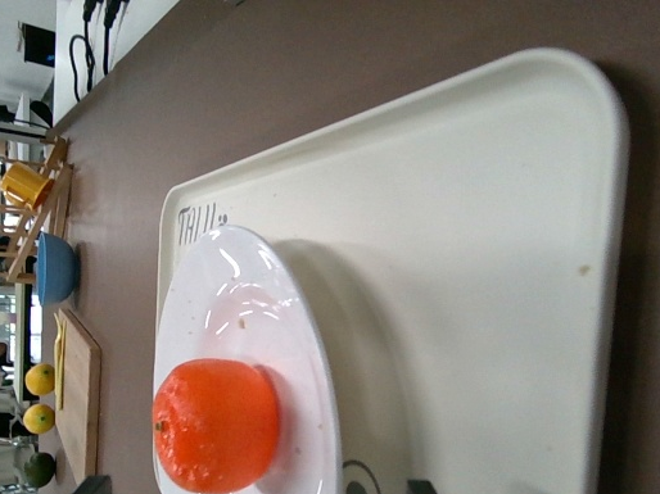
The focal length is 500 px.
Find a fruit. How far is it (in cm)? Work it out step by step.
Pixel: (213, 404)
Edges: (215, 359), (215, 493)
Apparent size = 493 - 359 = 134 px
Actual size ≈ 6.9 cm
Depth = focal length * actual size / apparent size = 500 * 6.9 / 134 = 25.7 cm
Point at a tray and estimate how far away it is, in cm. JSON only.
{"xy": [442, 223], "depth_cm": 18.8}
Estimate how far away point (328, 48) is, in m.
0.26
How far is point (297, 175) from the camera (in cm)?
27.4
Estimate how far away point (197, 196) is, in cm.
39.6
